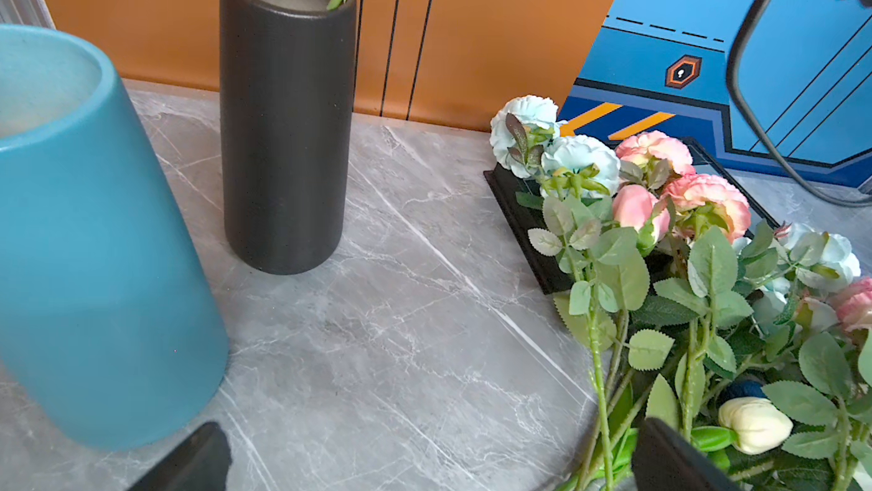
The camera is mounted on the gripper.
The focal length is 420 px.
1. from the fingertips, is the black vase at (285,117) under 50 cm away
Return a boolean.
true
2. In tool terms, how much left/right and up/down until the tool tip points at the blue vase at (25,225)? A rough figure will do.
left: 13 cm, then up: 2 cm
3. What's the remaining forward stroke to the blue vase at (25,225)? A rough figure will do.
roughly 5 cm
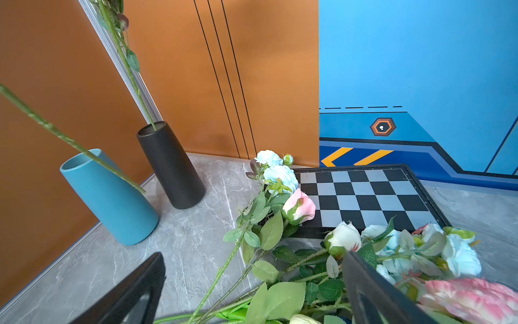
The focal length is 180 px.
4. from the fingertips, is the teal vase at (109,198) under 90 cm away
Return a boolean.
true
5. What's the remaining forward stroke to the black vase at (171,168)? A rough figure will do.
roughly 31 cm
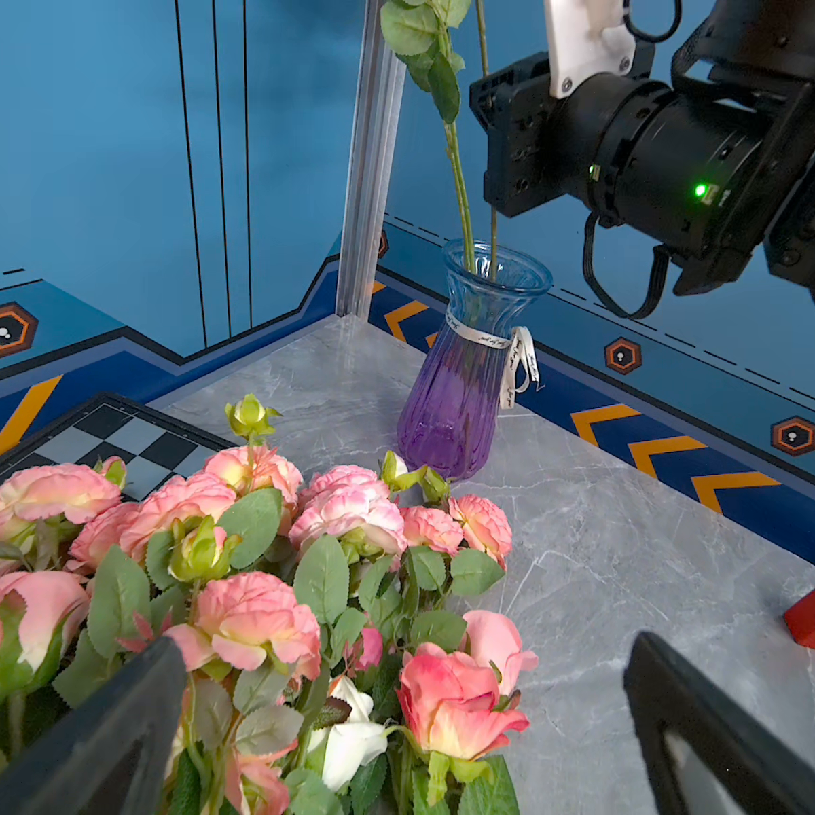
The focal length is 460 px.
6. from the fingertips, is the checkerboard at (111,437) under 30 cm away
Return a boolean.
false
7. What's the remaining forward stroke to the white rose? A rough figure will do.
roughly 8 cm
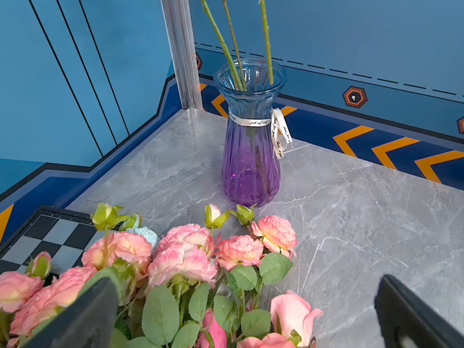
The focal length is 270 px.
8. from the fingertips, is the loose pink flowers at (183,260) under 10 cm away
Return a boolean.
false
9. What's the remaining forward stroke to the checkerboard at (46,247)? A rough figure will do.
roughly 22 cm
